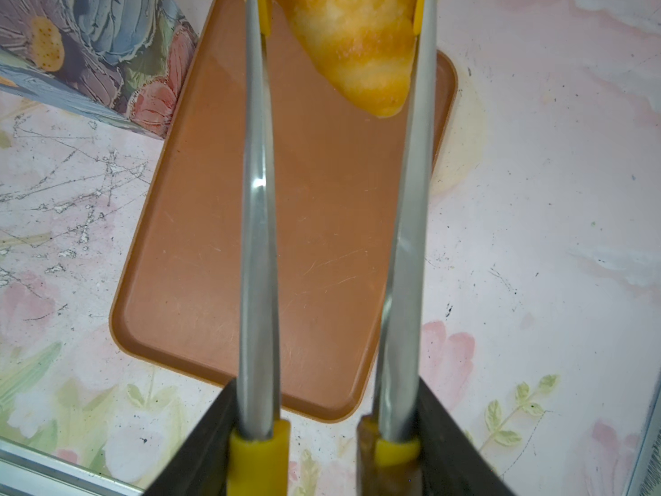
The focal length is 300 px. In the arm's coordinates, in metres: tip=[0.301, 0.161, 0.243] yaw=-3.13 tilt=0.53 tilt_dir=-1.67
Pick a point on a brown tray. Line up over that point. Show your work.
Brown tray: at (314, 261)
Spot straight below the gripper: (309, 287)
Gap right in the picture: about 0.005 m
Gap up in the picture: about 0.026 m
Picture right, in the arm's axes = (cos(yaw), sin(yaw)) = (cos(-3.13), sin(-3.13)) = (-1.000, -0.012)
Picture up, in the arm's axes = (-sin(yaw), cos(yaw)) = (0.012, -1.000)
Move = gap right * picture right + gap up * picture up = 0.005 * (-1.000, -0.012) + 0.026 * (0.012, -1.000) = (-0.005, -0.026) m
Goal = tip + move = (0.301, 0.161) + (-0.005, -0.026) = (0.296, 0.135) m
Distance to move = sqrt((-0.005)^2 + (-0.026)^2) = 0.026 m
Lined up to begin with (within 0.02 m)? 0.026 >= 0.02, so no
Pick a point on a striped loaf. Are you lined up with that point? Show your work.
Striped loaf: at (354, 27)
Spot straight below the gripper: (309, 287)
Gap right in the picture: about 0.010 m
Gap up in the picture: about 0.111 m
Picture right, in the arm's axes = (cos(yaw), sin(yaw)) = (cos(-3.13), sin(-3.13)) = (-1.000, -0.012)
Picture up, in the arm's axes = (-sin(yaw), cos(yaw)) = (0.012, -1.000)
Move = gap right * picture right + gap up * picture up = 0.010 * (-1.000, -0.012) + 0.111 * (0.012, -1.000) = (-0.009, -0.111) m
Goal = tip + move = (0.301, 0.161) + (-0.009, -0.111) = (0.292, 0.050) m
Distance to move = sqrt((-0.009)^2 + (-0.111)^2) = 0.111 m
Lined up (within 0.02 m)? 0.111 >= 0.02, so no
